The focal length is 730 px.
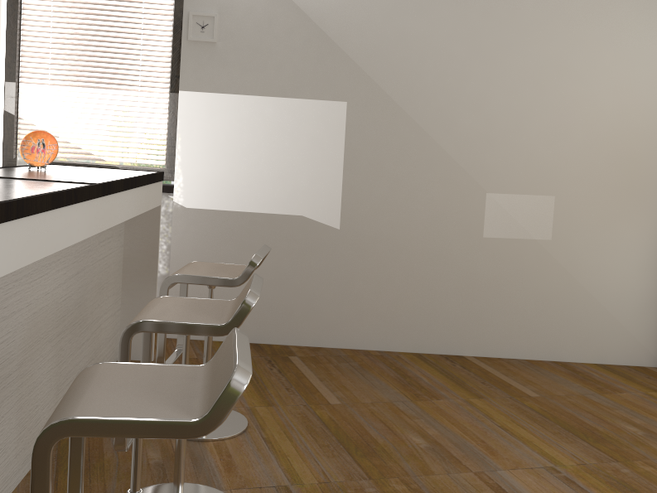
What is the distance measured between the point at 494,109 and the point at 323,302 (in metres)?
1.71

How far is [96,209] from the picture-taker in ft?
9.20

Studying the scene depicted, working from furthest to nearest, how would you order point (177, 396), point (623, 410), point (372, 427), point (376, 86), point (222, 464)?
point (376, 86) → point (623, 410) → point (372, 427) → point (222, 464) → point (177, 396)

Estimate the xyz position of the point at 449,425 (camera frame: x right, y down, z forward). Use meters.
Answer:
(0.61, 0.90, 3.73)

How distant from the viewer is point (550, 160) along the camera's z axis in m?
4.92

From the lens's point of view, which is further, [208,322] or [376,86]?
[376,86]

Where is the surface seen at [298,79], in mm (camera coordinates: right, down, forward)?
(-195, -1091, 4752)

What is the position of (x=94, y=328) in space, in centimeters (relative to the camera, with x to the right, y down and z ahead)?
(-120, 42, 375)

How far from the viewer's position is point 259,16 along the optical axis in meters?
4.69

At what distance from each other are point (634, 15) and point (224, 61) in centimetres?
271

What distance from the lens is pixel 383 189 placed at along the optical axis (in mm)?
4878

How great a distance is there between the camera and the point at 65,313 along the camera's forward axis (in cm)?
320

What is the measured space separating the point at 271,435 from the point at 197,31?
2.64 meters

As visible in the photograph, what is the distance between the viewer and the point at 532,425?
3.82 metres

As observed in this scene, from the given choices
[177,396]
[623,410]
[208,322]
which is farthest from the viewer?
[623,410]

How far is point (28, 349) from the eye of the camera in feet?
9.05

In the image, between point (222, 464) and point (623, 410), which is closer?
point (222, 464)

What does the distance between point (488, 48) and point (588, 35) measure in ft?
2.20

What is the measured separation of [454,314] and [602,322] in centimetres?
103

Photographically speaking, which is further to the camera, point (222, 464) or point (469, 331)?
point (469, 331)

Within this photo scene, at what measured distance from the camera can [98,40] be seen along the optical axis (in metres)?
4.94

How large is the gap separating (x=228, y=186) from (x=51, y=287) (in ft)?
6.48

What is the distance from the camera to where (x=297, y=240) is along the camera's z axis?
4.89 metres
